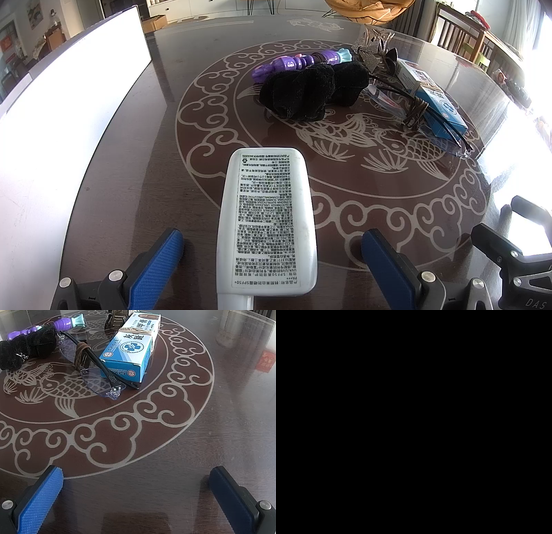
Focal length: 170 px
Question: Distance of pixel (x=26, y=321) from the lens? Answer in inches.
Answer: About 11.9 inches from the camera.

Question: Distance of the dark wooden counter at (x=245, y=398) from the lens? Answer in inches.
Answer: About 6.4 inches from the camera.

Question: Distance of pixel (x=216, y=320) from the lens? Answer in inches.
Answer: About 11.4 inches from the camera.

